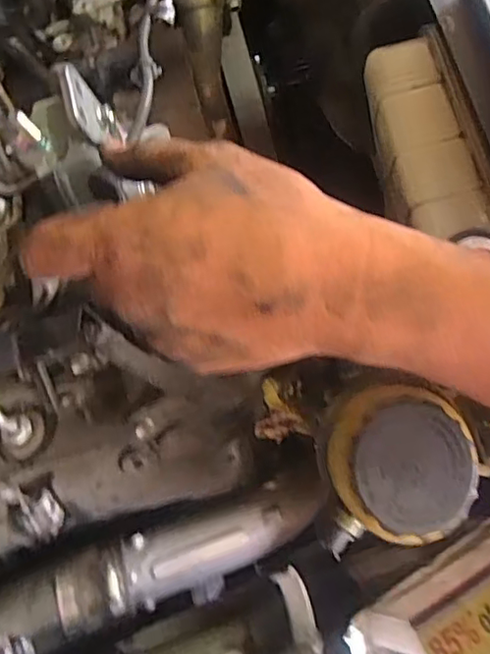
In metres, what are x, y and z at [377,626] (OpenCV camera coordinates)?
(0.106, 0.210, 0.479)

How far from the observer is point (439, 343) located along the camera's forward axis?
0.228 m

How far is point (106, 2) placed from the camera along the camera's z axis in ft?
1.537

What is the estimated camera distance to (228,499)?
0.523m

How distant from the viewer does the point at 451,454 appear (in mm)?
314

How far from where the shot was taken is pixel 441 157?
0.339 metres

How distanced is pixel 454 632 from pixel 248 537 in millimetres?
174

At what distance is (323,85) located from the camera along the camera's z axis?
22.08 inches

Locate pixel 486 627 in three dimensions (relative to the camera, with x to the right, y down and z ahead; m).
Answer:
(0.196, 0.223, 0.492)

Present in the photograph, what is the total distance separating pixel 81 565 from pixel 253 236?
349mm

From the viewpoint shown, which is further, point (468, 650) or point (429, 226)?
point (468, 650)

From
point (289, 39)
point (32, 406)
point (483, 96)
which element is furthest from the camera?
point (289, 39)

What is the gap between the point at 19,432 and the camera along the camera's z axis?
45.5 cm

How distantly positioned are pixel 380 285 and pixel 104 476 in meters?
0.310

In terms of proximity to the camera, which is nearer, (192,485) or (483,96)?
(483,96)

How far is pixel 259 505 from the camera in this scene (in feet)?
1.659

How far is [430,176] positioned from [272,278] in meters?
0.173

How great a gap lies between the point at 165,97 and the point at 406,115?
0.199 meters

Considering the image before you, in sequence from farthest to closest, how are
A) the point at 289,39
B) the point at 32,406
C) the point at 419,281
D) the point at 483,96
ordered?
the point at 289,39 → the point at 32,406 → the point at 483,96 → the point at 419,281

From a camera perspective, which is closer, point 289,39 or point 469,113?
point 469,113

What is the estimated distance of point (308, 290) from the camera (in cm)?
22.7

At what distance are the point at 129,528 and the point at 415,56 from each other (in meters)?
0.444

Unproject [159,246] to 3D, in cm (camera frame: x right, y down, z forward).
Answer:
(-3.3, -3.7, 23.5)
